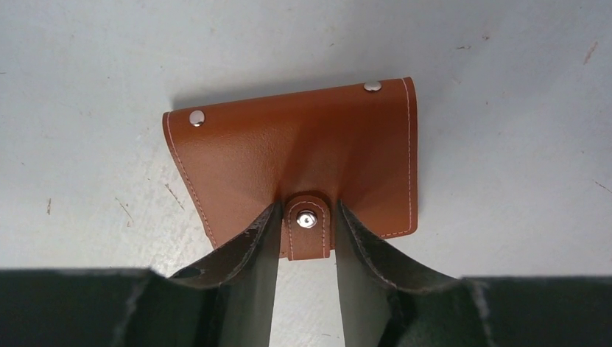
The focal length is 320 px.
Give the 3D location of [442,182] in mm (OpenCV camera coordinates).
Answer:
(68, 4, 156)

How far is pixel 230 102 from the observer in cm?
13.2

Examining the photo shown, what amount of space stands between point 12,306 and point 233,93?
0.117 meters

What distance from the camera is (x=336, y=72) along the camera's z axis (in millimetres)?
134

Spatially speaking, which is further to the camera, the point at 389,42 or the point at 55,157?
the point at 55,157

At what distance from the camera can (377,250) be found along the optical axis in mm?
90

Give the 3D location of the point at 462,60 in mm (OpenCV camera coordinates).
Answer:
(65, -47, 131)

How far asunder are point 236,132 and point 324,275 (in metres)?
0.100

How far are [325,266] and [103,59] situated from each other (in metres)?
0.147

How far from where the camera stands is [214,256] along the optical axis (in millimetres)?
86

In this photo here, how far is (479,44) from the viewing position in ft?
0.422

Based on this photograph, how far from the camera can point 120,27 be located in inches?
5.01

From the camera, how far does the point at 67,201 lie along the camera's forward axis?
0.163 m

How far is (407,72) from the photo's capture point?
0.439 ft

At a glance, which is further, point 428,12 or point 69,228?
point 69,228

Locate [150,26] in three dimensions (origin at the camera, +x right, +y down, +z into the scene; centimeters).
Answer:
(-6.2, -5.9, 12.7)

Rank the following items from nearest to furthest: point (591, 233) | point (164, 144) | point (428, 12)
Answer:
point (428, 12), point (164, 144), point (591, 233)

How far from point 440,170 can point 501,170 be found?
0.030 m

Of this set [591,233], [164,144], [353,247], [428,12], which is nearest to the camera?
[353,247]

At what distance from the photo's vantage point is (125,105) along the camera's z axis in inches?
5.55

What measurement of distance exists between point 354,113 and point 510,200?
0.100 metres

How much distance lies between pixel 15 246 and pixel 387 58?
0.218 meters
